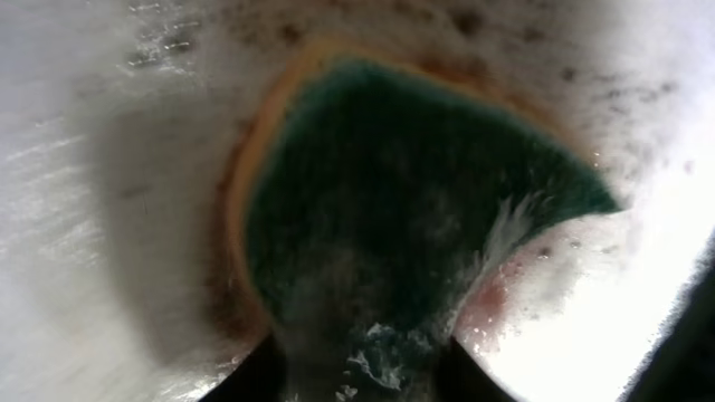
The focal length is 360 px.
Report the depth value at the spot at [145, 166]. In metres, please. 0.066 m from the camera.
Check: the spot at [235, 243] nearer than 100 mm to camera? yes
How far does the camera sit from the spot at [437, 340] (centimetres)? Close to 7.4 cm.
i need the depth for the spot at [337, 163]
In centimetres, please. About 6.6 cm from the camera.
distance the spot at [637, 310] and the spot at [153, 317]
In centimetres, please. Around 13.9 cm, point to point.
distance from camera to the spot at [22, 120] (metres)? About 0.064 m from the camera.
